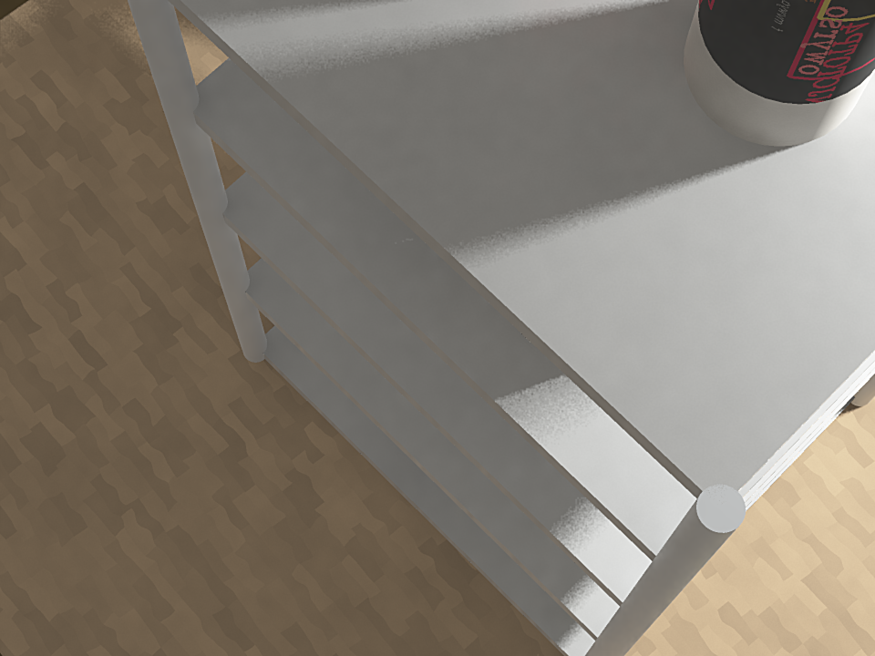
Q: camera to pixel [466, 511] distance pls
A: 107.4 cm
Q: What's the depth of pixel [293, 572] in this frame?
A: 120.2 cm
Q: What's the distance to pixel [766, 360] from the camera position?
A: 67.3 cm
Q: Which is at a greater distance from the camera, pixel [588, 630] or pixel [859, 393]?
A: Pixel [859, 393]
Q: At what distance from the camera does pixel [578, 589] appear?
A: 105.1 cm
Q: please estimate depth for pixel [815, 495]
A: 122.4 cm
